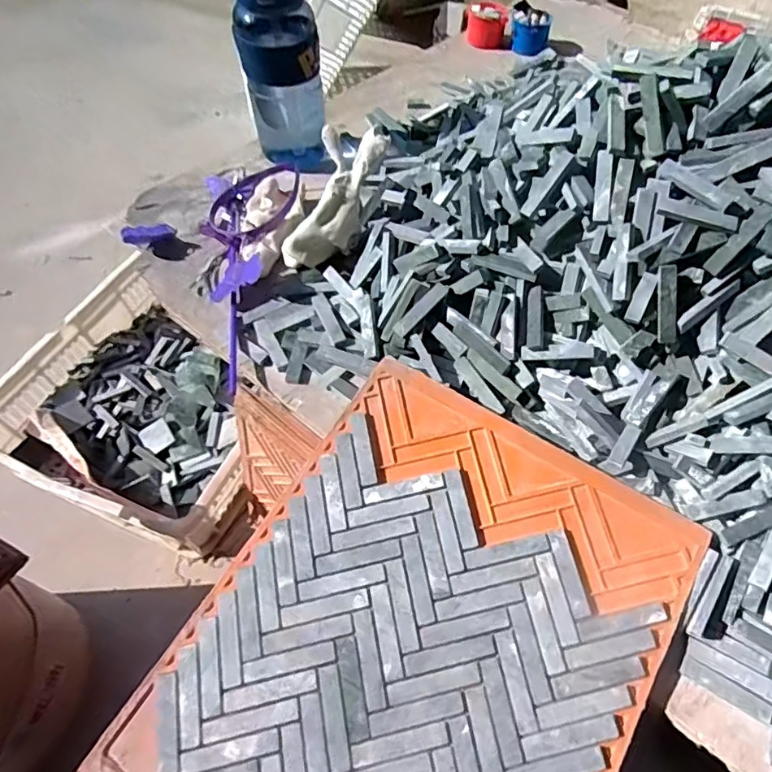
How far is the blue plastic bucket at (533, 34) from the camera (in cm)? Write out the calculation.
Opposite edges: (529, 6), (529, 56)
Real span ≈ 7.9 cm
Span in pixels = 56 − 6 = 50 px
Focal length ≈ 560 px
Distance = focal length × real span / span in pixels = 560 × 7.9 / 50 = 88.5 cm
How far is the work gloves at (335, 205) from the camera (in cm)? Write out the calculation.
Opposite edges: (367, 130), (320, 264)
Real span ≈ 14.1 cm
Span in pixels = √((367 − 320)² + (264 − 130)²) = 142 px
Distance = focal length × real span / span in pixels = 560 × 14.1 / 142 = 55.6 cm
